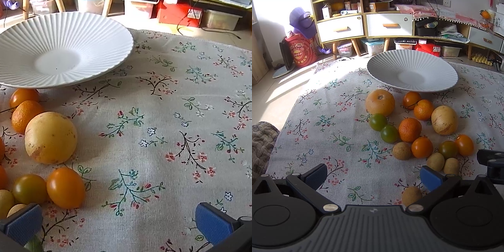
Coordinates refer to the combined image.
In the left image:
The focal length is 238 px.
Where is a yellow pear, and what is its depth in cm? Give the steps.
Position in the image: (51, 137)
Edges: (24, 139), (77, 136)
Apparent span = sqrt((77 - 24)^2 + (139 - 136)^2) = 53 px
Real span ≈ 4.9 cm
Distance = focal length * real span / apparent span = 238 * 4.9 / 53 = 22.0 cm
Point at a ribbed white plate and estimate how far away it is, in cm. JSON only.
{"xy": [95, 29], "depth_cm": 33.2}
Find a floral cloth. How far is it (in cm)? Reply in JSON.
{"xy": [232, 112], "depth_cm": 27.5}
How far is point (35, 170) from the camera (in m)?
0.217
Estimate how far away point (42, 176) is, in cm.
21.3
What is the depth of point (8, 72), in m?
0.267
